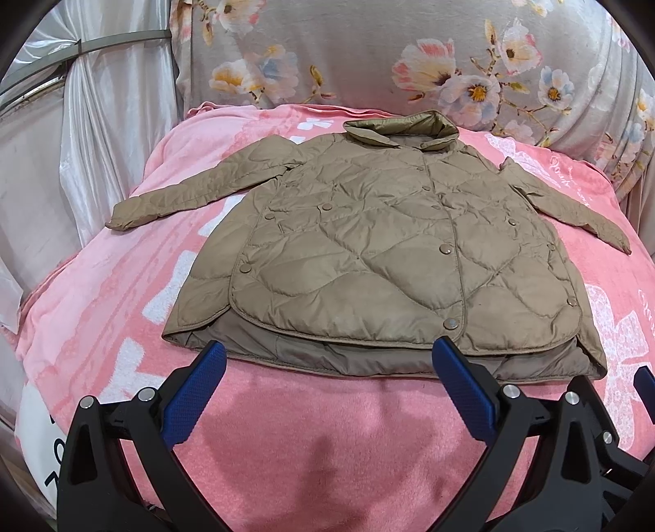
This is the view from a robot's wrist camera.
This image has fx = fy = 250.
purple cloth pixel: No purple cloth in this image
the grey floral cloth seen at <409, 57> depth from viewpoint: 468 mm
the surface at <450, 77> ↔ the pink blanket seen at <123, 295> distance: 868 mm
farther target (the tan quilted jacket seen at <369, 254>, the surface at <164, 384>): The tan quilted jacket seen at <369, 254>
